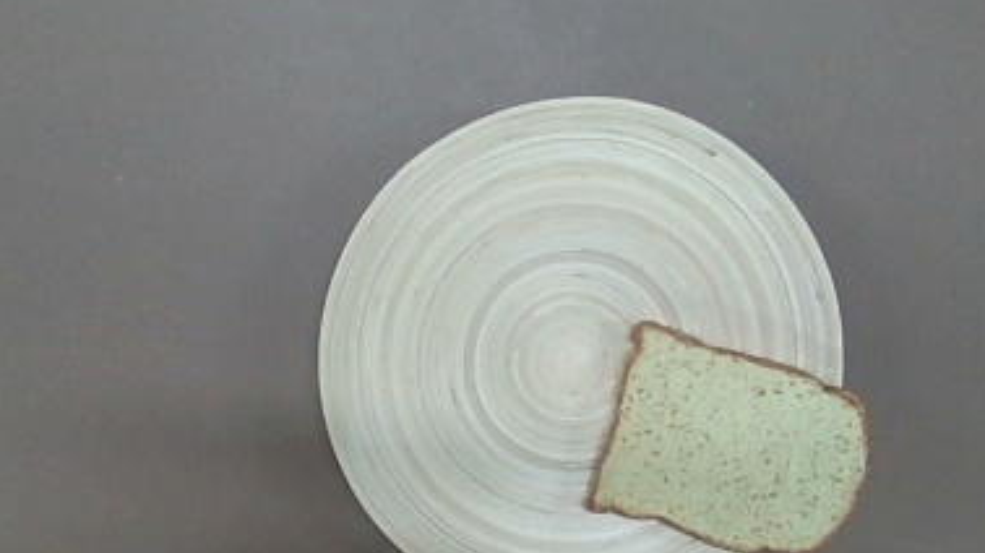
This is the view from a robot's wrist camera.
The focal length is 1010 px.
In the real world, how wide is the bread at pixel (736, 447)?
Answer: 13.8 cm
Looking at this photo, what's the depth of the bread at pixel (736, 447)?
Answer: 56.7 cm
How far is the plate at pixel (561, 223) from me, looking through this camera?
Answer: 58.1 cm
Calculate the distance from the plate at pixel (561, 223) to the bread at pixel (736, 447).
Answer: 16.1 cm
